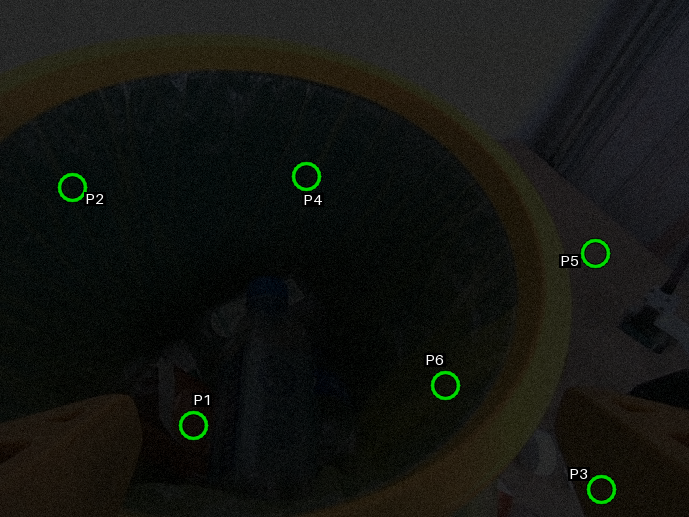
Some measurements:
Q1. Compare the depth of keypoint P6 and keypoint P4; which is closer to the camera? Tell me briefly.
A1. Looking at keypoint P6 and keypoint P4, the camera sits closer to keypoint P6.

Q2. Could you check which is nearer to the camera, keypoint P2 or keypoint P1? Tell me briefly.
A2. Of keypoint P2 and keypoint P1, nearest the camera position is keypoint P2.

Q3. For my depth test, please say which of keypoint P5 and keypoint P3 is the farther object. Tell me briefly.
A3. Of keypoint P5 and keypoint P3, the camera is farther from keypoint P5.

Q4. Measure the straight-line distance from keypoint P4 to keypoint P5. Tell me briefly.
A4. The estimated distance from keypoint P5 to keypoint P4 is 557 mm.

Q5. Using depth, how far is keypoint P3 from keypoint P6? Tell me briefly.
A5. The distance from keypoint P3 to keypoint P6 is 120 mm.

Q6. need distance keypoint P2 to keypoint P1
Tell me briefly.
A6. The vector from keypoint P2 to keypoint P1 has a length of 160 mm.

